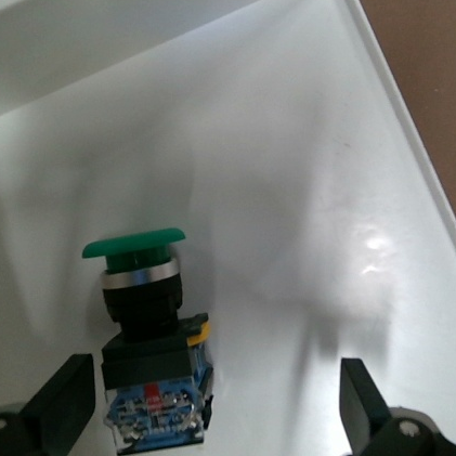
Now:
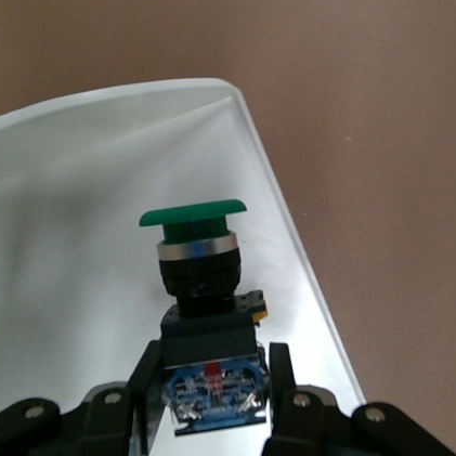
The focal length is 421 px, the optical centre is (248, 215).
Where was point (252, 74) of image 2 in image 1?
out of view
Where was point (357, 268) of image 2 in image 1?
out of view
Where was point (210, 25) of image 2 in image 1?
out of view
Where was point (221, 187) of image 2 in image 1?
[322, 80]
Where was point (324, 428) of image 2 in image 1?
on the gripper
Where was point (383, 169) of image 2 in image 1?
out of view
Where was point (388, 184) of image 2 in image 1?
out of view
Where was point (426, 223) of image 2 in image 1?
out of view
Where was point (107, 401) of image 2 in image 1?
on the gripper
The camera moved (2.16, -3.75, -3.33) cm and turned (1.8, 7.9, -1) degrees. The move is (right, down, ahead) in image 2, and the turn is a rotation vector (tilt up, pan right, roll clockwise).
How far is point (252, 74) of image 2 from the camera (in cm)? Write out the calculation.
Same point in image 1: out of view, so can't triangulate
Depth by eye ≈ 30.0 cm
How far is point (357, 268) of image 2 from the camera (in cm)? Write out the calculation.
Same point in image 1: out of view, so can't triangulate
Depth by eye ≈ 29.1 cm
